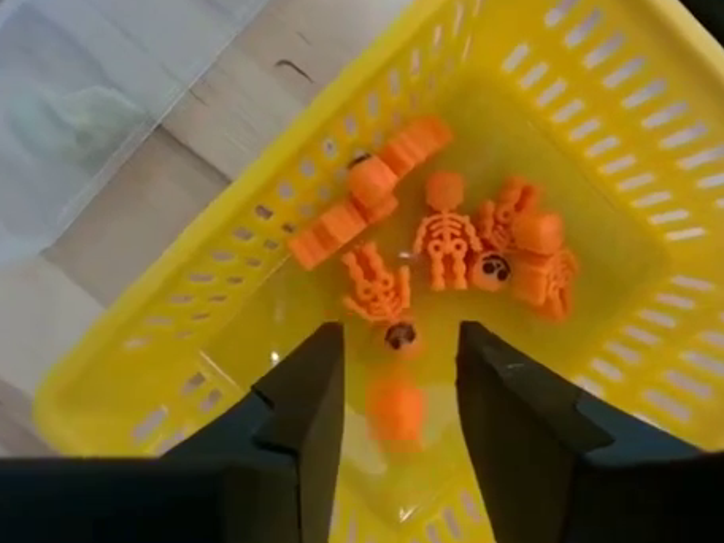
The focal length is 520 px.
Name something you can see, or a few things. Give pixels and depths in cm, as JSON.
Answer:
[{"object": "yellow bin", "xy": [683, 221], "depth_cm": 14.6}, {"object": "orange trinket", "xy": [397, 410], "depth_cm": 15.4}]

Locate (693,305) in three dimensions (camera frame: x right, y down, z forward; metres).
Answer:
(0.092, 0.009, 0.143)

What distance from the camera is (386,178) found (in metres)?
0.139

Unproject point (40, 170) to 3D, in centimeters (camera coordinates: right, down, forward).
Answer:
(-9.9, -3.1, 15.7)

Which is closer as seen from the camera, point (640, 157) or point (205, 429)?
point (205, 429)

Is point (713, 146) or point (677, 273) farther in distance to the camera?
point (677, 273)

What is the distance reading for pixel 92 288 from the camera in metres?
0.160

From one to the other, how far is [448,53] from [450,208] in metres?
0.041

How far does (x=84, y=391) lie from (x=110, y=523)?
0.084 metres

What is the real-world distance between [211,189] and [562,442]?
128mm

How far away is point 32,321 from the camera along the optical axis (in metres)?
0.160

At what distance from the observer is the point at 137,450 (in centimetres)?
11.5

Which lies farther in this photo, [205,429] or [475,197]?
[475,197]

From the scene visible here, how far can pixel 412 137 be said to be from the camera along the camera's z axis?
0.141m

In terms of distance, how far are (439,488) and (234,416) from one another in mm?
112

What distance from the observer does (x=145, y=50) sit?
0.156m

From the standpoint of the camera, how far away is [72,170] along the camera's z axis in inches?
6.19

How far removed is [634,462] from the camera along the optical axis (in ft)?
0.184
